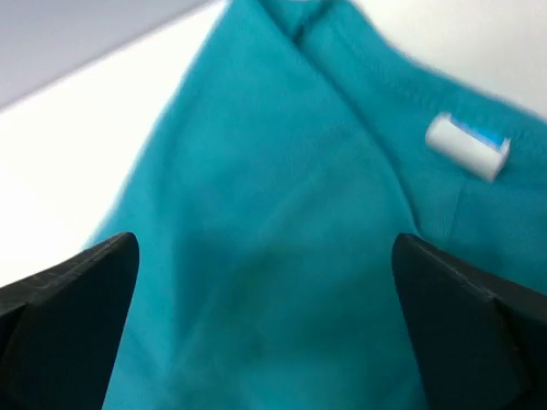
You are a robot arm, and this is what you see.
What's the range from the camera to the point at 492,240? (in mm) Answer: 143 millimetres
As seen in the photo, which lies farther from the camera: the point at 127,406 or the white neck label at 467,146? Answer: The point at 127,406
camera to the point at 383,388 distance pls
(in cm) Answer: 15.0 centimetres
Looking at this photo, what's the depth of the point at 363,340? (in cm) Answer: 15.6 centimetres
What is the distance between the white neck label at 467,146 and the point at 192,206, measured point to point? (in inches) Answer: 4.5 inches
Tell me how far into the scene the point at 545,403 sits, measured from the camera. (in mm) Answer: 69 millimetres
